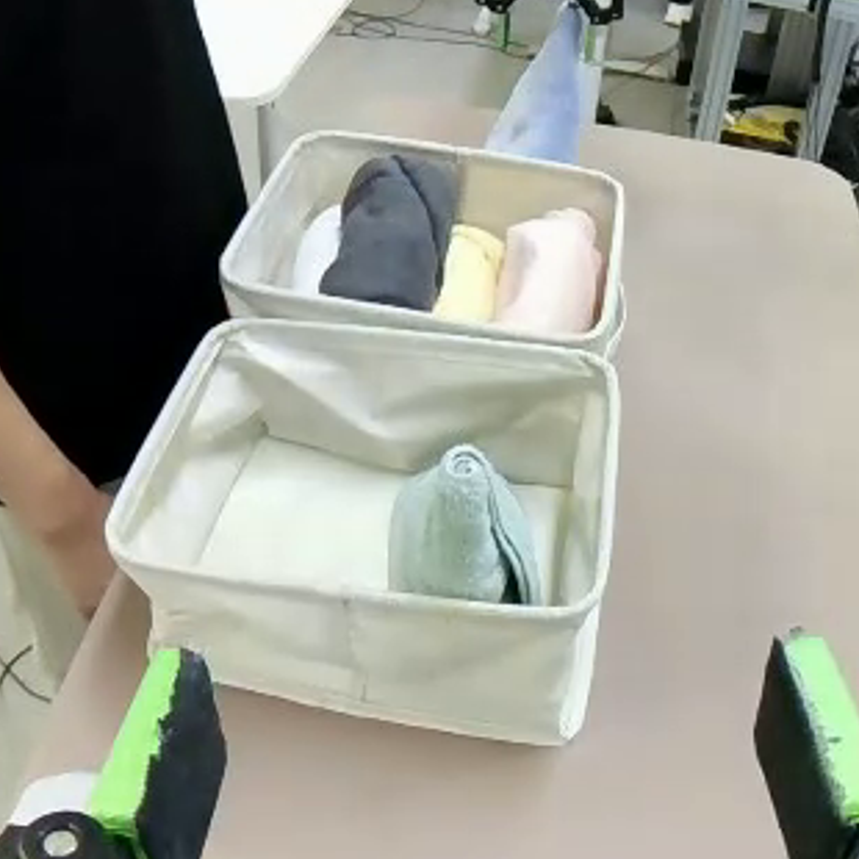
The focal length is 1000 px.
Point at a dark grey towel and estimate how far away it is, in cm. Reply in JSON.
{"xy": [403, 198], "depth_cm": 77.0}
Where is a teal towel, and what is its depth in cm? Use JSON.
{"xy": [458, 538], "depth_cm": 51.7}
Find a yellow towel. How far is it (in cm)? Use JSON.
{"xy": [477, 253], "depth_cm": 83.0}
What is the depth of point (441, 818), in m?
0.553
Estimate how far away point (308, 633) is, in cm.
54.2
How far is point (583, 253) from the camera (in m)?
0.790
